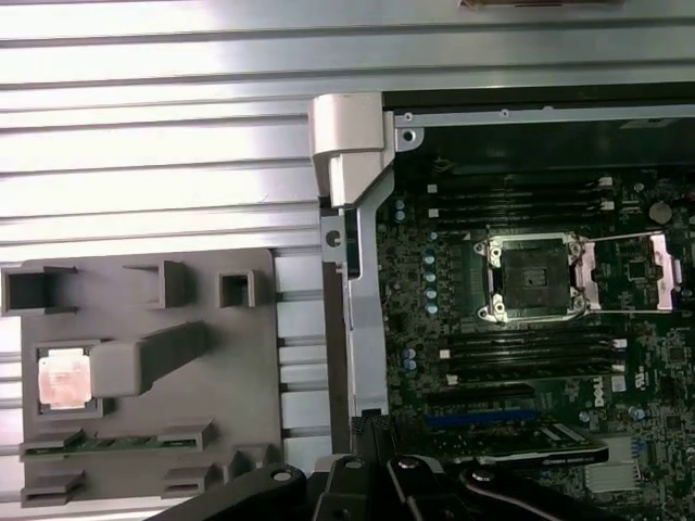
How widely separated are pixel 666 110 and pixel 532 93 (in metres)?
0.07

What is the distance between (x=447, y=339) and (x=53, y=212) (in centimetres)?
36.2

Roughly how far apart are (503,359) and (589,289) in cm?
9.3

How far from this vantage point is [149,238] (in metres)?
0.38

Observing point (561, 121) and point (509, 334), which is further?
point (509, 334)

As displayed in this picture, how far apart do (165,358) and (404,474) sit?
0.22 m

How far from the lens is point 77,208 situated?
0.38 metres

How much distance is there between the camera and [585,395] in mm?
366

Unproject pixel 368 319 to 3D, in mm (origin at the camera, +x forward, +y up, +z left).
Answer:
(215, -27, -11)

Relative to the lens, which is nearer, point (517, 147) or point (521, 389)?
point (517, 147)

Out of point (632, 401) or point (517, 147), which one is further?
point (632, 401)

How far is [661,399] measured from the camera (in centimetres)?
36.8

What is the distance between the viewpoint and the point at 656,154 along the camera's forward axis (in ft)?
1.09

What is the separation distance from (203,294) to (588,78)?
0.40 metres

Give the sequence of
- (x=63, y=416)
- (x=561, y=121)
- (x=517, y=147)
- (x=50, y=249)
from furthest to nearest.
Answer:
(x=50, y=249), (x=63, y=416), (x=517, y=147), (x=561, y=121)

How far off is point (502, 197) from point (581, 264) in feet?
0.29

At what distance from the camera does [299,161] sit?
384 mm

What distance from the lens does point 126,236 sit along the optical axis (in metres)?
0.38

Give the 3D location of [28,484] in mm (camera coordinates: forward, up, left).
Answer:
(361, -185, 269)

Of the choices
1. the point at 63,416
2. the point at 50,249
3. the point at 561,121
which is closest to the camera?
the point at 561,121

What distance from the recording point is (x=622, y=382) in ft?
1.21

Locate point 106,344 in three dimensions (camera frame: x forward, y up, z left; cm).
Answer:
(23.5, -4.3, 13.2)

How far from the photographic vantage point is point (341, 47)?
0.39 meters
